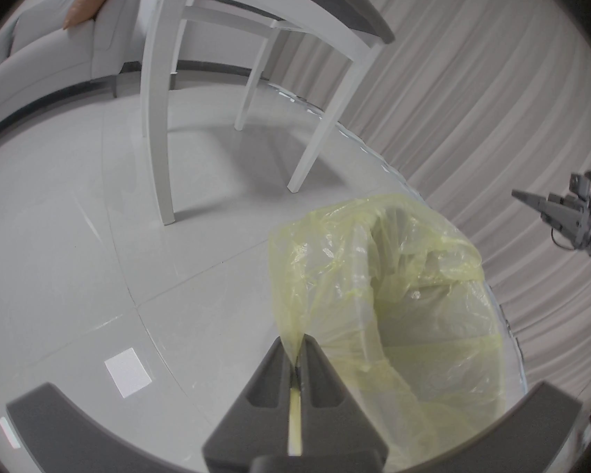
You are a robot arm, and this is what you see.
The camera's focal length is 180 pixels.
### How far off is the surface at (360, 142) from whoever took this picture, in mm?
1294

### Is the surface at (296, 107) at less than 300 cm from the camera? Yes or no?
yes

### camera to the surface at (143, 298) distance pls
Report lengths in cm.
21.4

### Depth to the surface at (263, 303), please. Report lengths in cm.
29.4

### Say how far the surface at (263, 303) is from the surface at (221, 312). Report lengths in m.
0.072

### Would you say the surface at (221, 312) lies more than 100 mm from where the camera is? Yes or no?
yes

